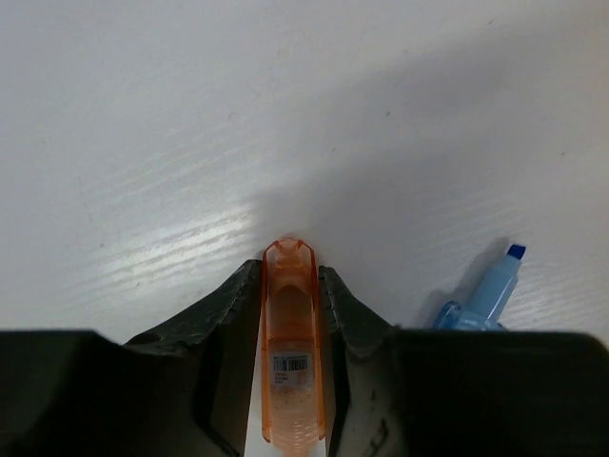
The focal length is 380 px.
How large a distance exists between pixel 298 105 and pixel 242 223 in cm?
5.1

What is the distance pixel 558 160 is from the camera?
14.4cm

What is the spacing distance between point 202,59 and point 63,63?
2.16 inches

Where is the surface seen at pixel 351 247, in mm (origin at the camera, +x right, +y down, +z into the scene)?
(19, 6, 151)

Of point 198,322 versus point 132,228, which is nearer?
point 198,322

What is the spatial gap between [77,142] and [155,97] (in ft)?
0.12

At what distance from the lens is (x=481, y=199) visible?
0.15 meters

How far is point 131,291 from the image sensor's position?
156 millimetres

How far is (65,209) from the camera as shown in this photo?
15.2cm

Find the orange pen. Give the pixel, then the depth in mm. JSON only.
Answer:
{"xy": [290, 352], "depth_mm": 149}

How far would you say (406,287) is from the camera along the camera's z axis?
15.2cm

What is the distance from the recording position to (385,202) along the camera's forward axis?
0.15 metres

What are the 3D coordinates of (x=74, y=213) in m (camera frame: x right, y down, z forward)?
(-0.094, -0.007, 0.152)

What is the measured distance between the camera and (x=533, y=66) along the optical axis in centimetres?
14.0

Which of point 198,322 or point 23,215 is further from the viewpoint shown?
point 23,215

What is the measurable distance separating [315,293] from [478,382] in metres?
0.12

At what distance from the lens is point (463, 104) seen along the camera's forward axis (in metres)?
0.14
